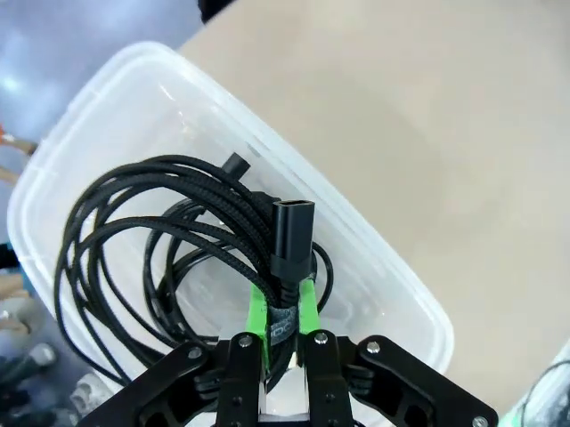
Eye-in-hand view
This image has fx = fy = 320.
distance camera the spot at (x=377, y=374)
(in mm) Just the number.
99

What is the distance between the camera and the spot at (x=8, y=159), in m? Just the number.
1.250

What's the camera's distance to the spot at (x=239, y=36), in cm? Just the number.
31.5

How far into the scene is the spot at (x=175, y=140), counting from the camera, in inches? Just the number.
12.2

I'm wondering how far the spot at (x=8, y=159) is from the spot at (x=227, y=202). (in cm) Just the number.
185.4

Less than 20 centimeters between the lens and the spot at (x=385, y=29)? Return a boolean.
False

